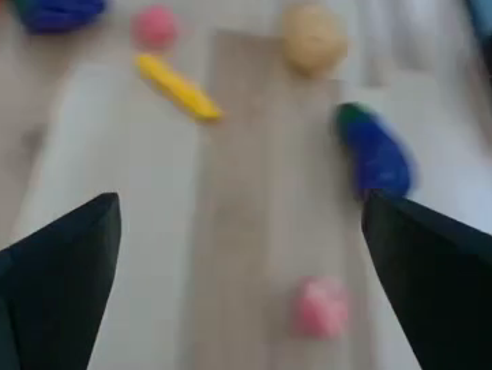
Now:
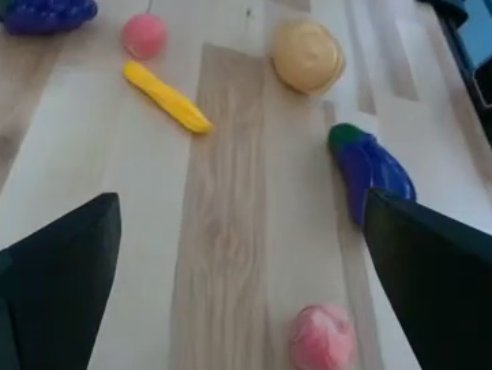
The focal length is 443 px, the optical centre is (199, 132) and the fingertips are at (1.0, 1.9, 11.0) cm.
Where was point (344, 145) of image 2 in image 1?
[349, 125]
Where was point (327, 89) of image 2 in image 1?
[333, 69]
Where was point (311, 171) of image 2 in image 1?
[316, 150]
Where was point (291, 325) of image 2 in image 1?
[291, 295]
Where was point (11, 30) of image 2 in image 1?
[32, 31]
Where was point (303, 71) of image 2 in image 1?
[307, 54]
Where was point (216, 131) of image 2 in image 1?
[225, 117]
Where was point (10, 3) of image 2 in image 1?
[29, 7]
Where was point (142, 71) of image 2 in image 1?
[154, 62]
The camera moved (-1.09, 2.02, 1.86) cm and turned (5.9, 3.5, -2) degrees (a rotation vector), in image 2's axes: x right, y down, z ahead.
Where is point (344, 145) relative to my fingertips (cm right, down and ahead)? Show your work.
In image 1: (349, 125)
Lens distortion: small
Without the rotation = (349, 125) rotated by (-5.9, -3.5, 2) degrees = (319, 175)
Shift in y = 175 - 145 = 30 px
Pixels from centre = 175 - 132 = 43 px
Depth = (focal length * move down - pixels from centre * move ahead) / shift = (443 * 2.02 - 43 * 1.86) / 30 = (894.86 - 79.98) / 30 = 814.88 / 30 = 27.2 cm
Right of the camera = (x - centre x) * depth / focal length = (344 - 199) * 27.2 / 443 = 8.9 cm
Down from the camera = (y - centre y) * depth / focal length = (145 - 132) * 27.2 / 443 = 0.8 cm
Offset = (right, down, depth) - fingertips = (8.9, 0.8, 27.2) - (1.0, 1.9, 11.0) = (7.9, -1.1, 16.2) cm
Between the fingers? no
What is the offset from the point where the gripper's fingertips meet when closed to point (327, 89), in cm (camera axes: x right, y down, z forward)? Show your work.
In image 1: (333, 69)
Lens distortion: small
Without the rotation = (333, 69) rotated by (-5.9, -3.5, 2) degrees = (304, 120)
Shift in y = 120 - 89 = 31 px
Pixels from centre = 120 - 132 = -12 px
Depth = (focal length * move down - pixels from centre * move ahead) / shift = (443 * 2.02 - (-12) * 1.86) / 31 = (894.86 - (-22.32)) / 31 = 917.18 / 31 = 29.6 cm
Right of the camera = (x - centre x) * depth / focal length = (327 - 199) * 29.6 / 443 = 8.6 cm
Down from the camera = (y - centre y) * depth / focal length = (89 - 132) * 29.6 / 443 = -2.9 cm
Offset = (right, down, depth) - fingertips = (8.6, -2.9, 29.6) - (1.0, 1.9, 11.0) = (7.6, -4.8, 18.6) cm
Between the fingers? no
